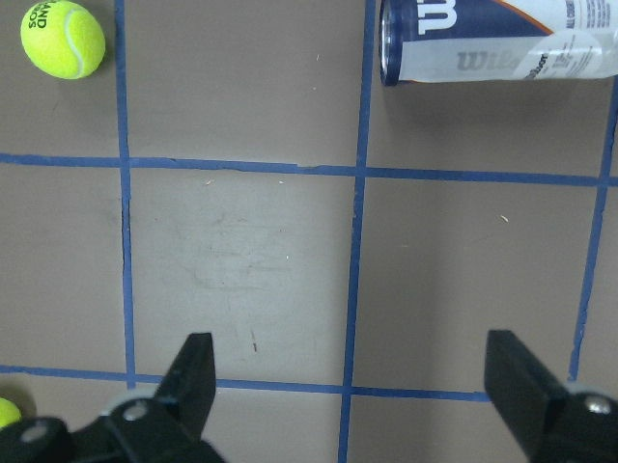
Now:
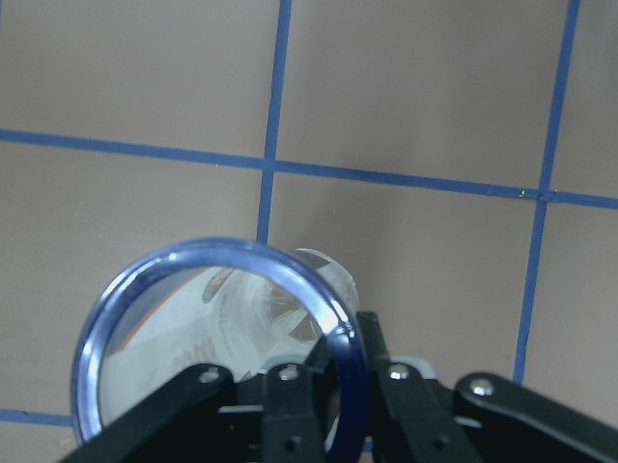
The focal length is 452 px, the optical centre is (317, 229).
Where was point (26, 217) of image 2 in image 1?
out of view
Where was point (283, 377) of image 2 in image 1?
on the gripper
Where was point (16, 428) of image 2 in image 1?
[168, 175]
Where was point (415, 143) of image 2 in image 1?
out of view
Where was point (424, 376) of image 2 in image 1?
on the gripper
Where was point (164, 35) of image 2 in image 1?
out of view
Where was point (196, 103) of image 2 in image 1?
out of view
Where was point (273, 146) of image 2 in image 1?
out of view
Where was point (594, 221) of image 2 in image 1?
out of view
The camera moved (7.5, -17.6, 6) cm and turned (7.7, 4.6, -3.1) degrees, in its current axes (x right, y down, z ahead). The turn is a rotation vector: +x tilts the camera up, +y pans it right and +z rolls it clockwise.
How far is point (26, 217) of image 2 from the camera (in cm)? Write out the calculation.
Same point in image 1: out of view, so can't triangulate
Estimated depth ≈ 38.3 cm
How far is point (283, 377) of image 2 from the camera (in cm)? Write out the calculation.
Same point in image 1: it moves with the camera, so can't triangulate
Estimated depth ≈ 11.3 cm
